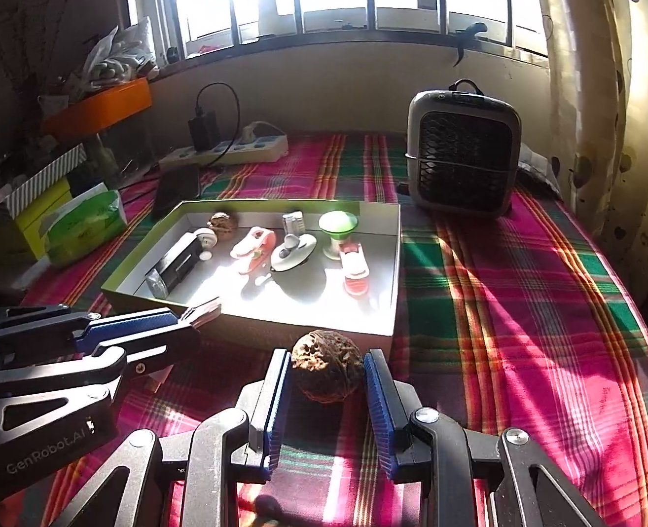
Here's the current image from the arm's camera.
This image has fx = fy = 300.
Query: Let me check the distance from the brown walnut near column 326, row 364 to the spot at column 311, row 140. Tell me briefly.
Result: Roughly 52.6 centimeters.
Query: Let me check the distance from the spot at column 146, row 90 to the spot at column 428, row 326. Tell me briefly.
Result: Roughly 71.9 centimeters.
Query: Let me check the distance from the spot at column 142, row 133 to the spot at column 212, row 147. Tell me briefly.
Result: Roughly 24.8 centimeters.
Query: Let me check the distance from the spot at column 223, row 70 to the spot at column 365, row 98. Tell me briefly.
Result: Roughly 30.8 centimeters.
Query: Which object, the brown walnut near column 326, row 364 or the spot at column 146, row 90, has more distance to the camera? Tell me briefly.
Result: Probably the spot at column 146, row 90.
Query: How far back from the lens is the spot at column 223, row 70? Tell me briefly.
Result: Estimated at 52.7 centimeters.
